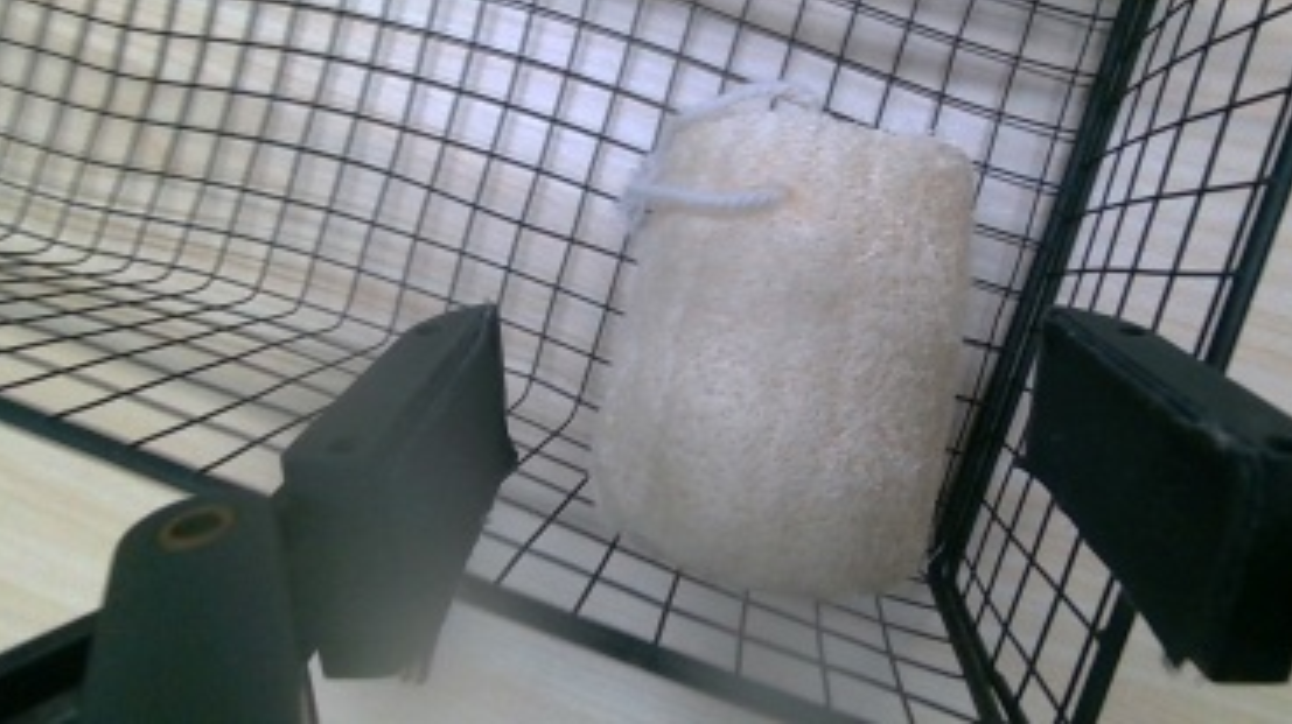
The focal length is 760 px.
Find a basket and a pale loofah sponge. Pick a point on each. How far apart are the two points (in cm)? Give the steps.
Basket: pixel (320, 89), depth ≈ 19.9 cm
Pale loofah sponge: pixel (775, 421), depth ≈ 12.0 cm
Difference across the image ≈ 13.5 cm
Depth difference = 19.9 − 12.0 = 7.9 cm
Total distance = √(difference across the image² + depth difference²) = √(13.5² + 7.9²) = 15.6 cm
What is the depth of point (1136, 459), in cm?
7.6
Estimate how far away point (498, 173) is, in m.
0.193
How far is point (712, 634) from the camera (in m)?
0.189
